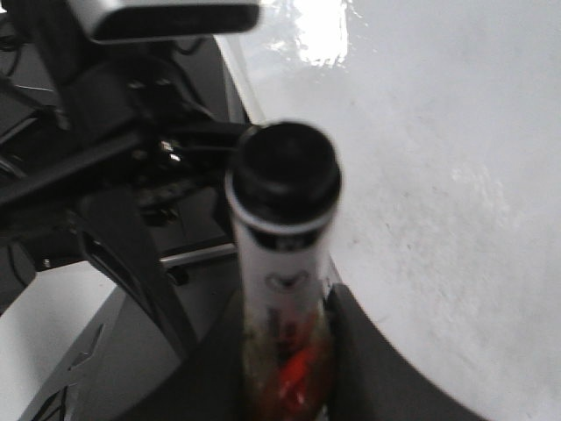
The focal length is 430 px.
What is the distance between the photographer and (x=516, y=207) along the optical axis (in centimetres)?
26.0

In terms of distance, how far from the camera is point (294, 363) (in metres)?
0.092

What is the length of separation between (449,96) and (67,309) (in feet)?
1.426

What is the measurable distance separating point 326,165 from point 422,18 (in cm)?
34.9

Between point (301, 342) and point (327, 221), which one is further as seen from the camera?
point (301, 342)

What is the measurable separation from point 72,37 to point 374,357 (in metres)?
0.187

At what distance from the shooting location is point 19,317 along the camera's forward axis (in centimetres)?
47.2

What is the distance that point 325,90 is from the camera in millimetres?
435

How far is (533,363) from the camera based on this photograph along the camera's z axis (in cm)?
23.0

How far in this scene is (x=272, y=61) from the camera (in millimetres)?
530

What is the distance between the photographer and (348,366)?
0.274ft

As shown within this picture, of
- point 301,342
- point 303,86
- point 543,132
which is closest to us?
point 301,342

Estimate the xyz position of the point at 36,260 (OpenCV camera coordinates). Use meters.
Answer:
(-0.277, 0.066, 0.484)

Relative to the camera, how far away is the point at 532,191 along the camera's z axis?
10.07 inches

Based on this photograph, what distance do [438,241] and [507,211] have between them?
0.047m

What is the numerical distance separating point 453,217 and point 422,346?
0.284ft

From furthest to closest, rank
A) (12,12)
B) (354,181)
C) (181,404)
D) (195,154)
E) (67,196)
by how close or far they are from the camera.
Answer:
(354,181) > (12,12) > (195,154) > (67,196) > (181,404)

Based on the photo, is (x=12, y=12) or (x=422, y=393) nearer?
(x=422, y=393)

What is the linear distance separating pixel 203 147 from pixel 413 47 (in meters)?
0.242

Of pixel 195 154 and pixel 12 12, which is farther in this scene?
pixel 12 12

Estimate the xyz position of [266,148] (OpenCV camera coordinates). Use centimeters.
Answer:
(-0.3, -0.8, 6.3)

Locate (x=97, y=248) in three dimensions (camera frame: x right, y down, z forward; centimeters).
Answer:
(-7.8, 2.0, 18.1)

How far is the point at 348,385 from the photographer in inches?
3.25
